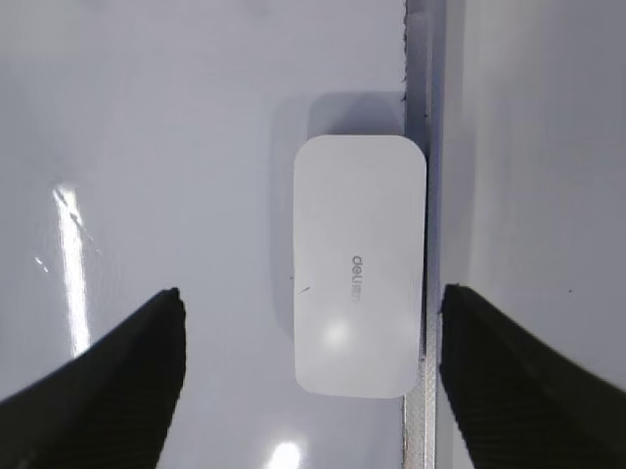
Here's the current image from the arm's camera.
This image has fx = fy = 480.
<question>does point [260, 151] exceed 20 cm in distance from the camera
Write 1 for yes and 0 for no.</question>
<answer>1</answer>
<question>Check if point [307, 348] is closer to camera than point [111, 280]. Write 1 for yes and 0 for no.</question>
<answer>1</answer>
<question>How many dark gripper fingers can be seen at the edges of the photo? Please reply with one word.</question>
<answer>Two</answer>
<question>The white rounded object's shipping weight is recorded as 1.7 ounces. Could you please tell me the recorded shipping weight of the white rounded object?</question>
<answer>1.7 ounces</answer>
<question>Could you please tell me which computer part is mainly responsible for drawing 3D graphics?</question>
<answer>The graphics card (GPU)</answer>
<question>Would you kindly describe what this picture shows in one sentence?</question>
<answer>A white rounded rectangular object with "deli" printed on it lies on a pale, glossy surface beside a raised strip, with two dark gripper fingers at the lower corners.</answer>
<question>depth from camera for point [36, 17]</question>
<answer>about 25.0 cm</answer>
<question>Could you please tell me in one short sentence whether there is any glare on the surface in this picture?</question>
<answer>Yes, bright reflections show on the left side and near the bottom of the surface.</answer>
